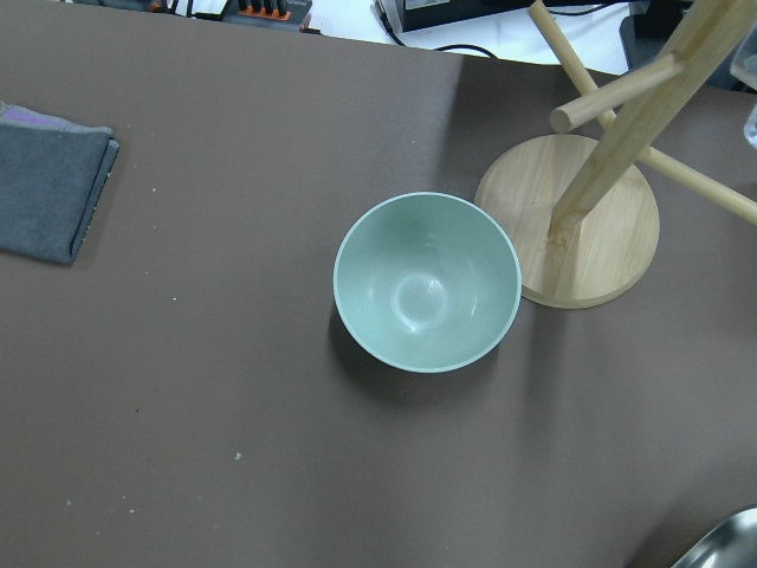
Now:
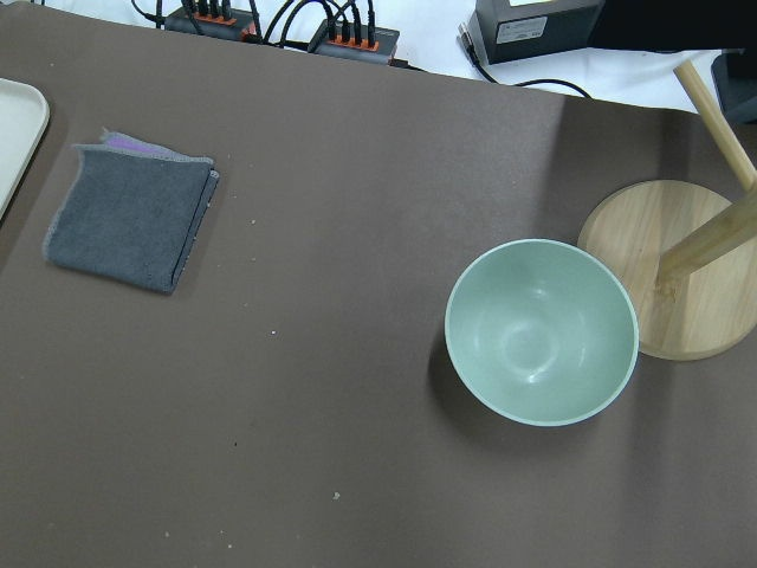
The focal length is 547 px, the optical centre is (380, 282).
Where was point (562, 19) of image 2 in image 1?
out of view
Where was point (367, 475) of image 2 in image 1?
[268, 434]
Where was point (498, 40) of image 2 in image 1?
[407, 6]
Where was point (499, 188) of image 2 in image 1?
[399, 148]
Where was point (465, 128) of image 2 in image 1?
[366, 90]
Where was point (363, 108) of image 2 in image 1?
[265, 73]
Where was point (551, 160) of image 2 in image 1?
[450, 119]
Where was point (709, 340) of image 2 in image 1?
[599, 287]
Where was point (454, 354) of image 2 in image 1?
[344, 310]
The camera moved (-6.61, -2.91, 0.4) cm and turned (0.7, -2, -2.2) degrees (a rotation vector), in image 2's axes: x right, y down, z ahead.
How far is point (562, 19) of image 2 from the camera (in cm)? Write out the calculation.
In image 1: out of view, so can't triangulate
Estimated depth ~ 58.2 cm
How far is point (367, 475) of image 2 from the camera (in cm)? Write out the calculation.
In image 1: (268, 434)
Lens distortion: small
With the camera's turn undone = (268, 434) rotated by (-0.7, 2, 2.2) degrees = (282, 436)
Shift in x = 282 - 367 = -85 px
Pixels from centre = 282 - 380 = -98 px
Depth = (focal length * move right - pixels from centre * move ahead) / shift = (547 * (-6.61) - (-98) * 0.4) / (-85) = (-3615.67 - (-39.2)) / (-85) = -3576.47 / (-85) = 42.1 cm
